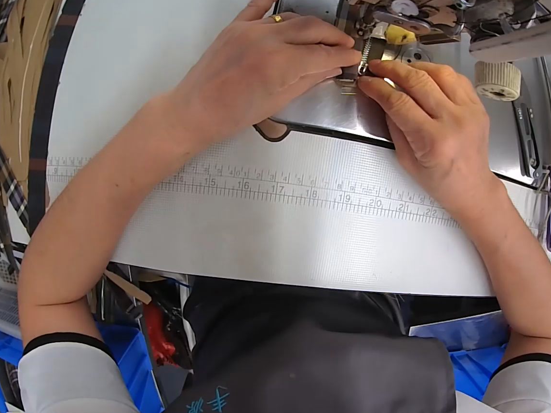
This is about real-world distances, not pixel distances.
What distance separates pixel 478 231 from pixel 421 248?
0.173ft

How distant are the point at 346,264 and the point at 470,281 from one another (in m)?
0.130

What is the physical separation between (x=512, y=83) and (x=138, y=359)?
662 mm

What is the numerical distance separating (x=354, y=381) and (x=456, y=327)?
1.786 feet

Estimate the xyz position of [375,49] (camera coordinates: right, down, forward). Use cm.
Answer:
(7.1, -12.2, 19.5)

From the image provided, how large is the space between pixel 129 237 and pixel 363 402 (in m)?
0.223

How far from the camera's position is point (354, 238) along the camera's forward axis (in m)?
0.228

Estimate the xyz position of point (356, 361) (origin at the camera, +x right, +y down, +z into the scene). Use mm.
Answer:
(53, 106, 178)

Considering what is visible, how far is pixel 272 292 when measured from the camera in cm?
36.5

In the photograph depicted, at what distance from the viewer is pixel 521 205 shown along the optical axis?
0.222m

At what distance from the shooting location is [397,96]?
0.168m

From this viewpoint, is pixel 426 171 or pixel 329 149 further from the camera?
pixel 329 149

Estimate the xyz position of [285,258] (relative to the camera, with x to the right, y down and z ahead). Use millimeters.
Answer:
(8, 41, 231)

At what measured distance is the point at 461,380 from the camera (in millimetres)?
462

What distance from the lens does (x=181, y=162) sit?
183mm

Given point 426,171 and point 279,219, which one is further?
point 279,219

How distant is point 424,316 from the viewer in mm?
1081

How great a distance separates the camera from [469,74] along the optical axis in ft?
0.643

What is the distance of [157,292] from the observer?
2.901ft

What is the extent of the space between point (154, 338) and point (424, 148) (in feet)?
3.181
